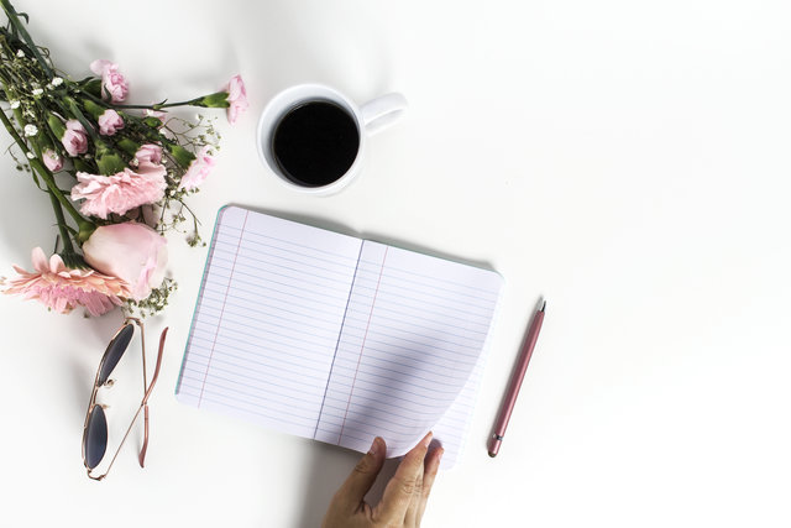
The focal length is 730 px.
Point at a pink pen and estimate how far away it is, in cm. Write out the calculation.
Location: (516, 382)
Endpoints: (490, 455), (544, 301)
Span in the image = sqrt((544 - 490)**2 + (455 - 301)**2) = 163 px
Real span ~ 14.1 cm
Depth = focal length * real span / span in the image = 730 * 14.1 / 163 = 63.1 cm
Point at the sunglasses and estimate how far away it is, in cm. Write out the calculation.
Location: (105, 381)
Endpoints: (94, 479), (139, 319)
Span in the image = sqrt((139 - 94)**2 + (479 - 319)**2) = 166 px
Real span ~ 14.1 cm
Depth = focal length * real span / span in the image = 730 * 14.1 / 166 = 62.0 cm
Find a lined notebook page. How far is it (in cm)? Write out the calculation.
Location: (268, 320)
Endpoints: (246, 417), (291, 221)
Span in the image = sqrt((291 - 246)**2 + (417 - 221)**2) = 201 px
Real span ~ 17.5 cm
Depth = focal length * real span / span in the image = 730 * 17.5 / 201 = 63.6 cm
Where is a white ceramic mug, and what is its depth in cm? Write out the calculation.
Location: (323, 93)
Endpoints: (256, 141), (406, 106)
Span in the image = sqrt((406 - 256)**2 + (141 - 106)**2) = 154 px
Real span ~ 11.9 cm
Depth = focal length * real span / span in the image = 730 * 11.9 / 154 = 56.4 cm
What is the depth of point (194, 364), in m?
0.645
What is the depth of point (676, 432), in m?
0.652
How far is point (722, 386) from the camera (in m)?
0.650
